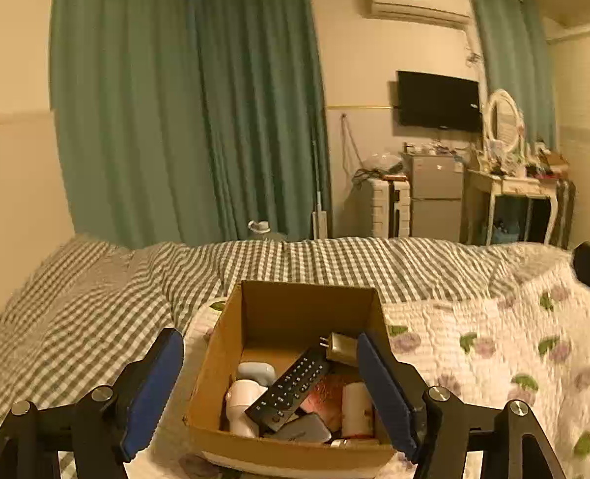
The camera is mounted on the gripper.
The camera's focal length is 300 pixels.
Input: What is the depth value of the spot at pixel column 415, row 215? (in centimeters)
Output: 197.2 cm
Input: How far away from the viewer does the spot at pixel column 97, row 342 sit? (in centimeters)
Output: 34.4 cm
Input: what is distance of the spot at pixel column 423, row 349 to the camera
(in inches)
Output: 15.8 in
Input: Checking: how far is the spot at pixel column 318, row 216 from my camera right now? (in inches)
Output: 96.8 in
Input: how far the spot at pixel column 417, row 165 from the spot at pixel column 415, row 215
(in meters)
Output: 0.344 m
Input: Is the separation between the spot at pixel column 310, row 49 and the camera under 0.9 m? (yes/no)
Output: No
